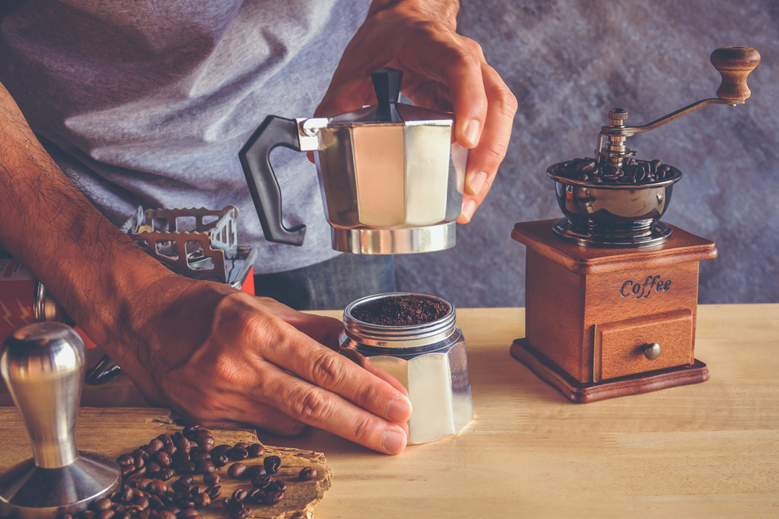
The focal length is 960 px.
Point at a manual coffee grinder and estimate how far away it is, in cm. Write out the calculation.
Location: (619, 268)
Edges: (579, 401), (716, 50)
Span in pixels = √((716 - 579)² + (401 - 50)²) = 377 px
Physical span ≈ 24.0 cm
Depth = focal length · physical span / span in pixels = 960 · 24.0 / 377 = 61.1 cm
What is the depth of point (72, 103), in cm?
74.3
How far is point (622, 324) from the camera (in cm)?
61.2
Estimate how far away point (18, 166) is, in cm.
63.5
